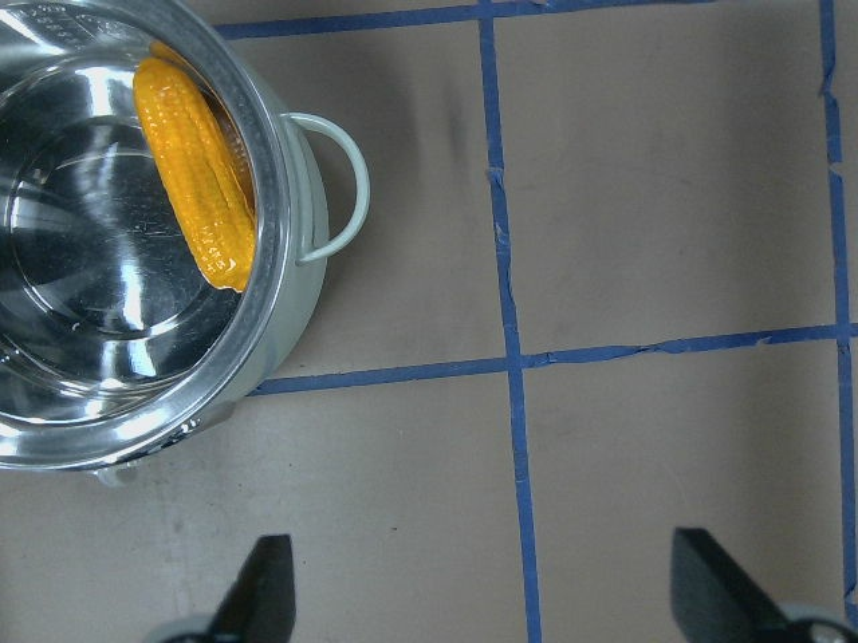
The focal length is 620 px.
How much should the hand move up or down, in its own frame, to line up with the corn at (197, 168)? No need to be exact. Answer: up by 12 cm
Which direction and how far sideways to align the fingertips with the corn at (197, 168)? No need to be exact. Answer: left by 14 cm
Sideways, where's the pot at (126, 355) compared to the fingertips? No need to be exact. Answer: left by 20 cm
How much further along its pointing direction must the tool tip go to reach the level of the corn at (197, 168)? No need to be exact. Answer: about 18 cm
